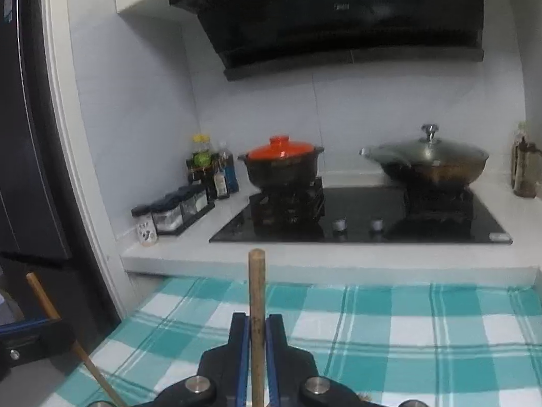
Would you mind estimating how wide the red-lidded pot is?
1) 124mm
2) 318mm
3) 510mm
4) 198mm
4
